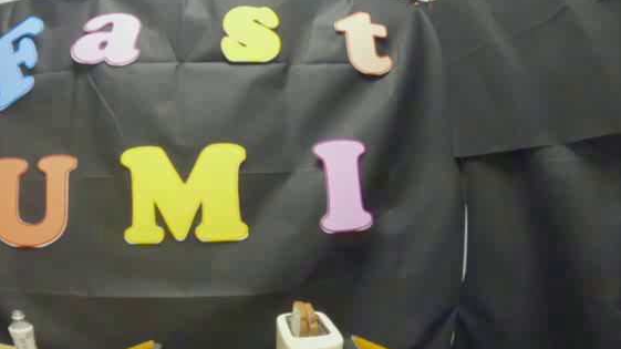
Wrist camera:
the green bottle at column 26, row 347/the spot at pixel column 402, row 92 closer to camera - The green bottle at column 26, row 347
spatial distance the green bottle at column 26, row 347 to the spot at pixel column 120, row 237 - 17 in
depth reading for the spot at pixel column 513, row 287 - 34 in
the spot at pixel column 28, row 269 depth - 29 in
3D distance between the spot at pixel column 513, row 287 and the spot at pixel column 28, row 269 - 55 in
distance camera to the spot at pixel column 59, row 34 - 34 in
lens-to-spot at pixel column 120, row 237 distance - 33 in
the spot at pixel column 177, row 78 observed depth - 38 in
